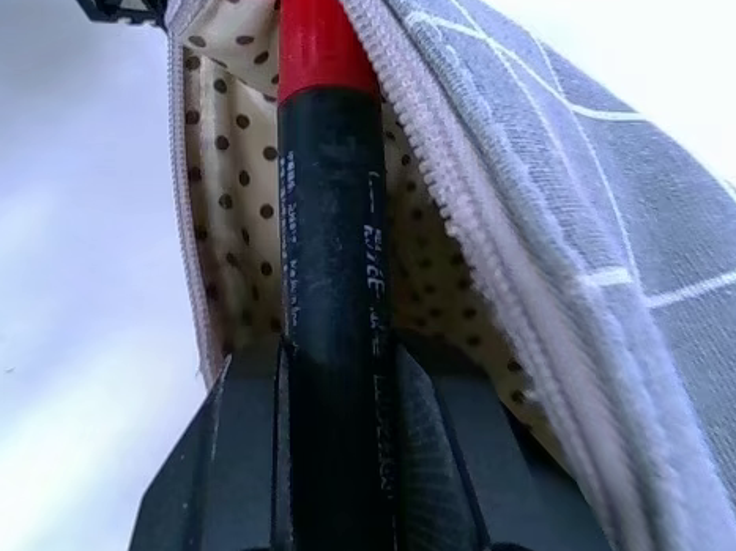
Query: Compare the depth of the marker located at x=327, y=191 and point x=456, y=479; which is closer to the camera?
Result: I'd say point x=456, y=479.
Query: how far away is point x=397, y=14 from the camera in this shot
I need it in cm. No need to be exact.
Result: The camera is 9 cm from point x=397, y=14.
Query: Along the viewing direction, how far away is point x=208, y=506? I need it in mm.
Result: About 60 mm from the camera.
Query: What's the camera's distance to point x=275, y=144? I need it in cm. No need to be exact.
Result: Depth: 13 cm.
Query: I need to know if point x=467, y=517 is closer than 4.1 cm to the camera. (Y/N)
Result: N
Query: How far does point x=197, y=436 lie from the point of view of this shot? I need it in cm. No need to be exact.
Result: 7 cm or so.
